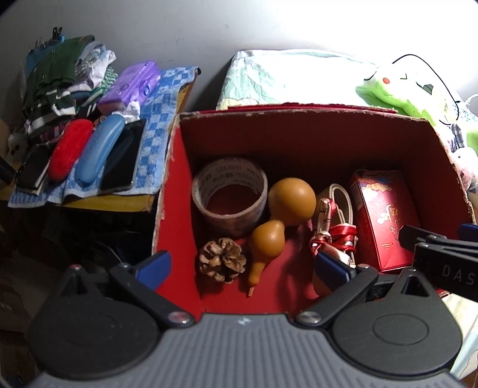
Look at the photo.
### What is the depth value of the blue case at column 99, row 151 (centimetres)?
Around 34.1 cm.

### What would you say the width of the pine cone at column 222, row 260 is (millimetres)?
Around 49 mm, I'd say.

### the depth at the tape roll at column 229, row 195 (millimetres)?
It's roughly 296 mm from the lens.

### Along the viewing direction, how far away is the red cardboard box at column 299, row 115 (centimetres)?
Approximately 20.0 cm.

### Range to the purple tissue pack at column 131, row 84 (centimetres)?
About 39.3 cm.

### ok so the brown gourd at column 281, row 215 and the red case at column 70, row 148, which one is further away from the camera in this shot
The red case, by depth.

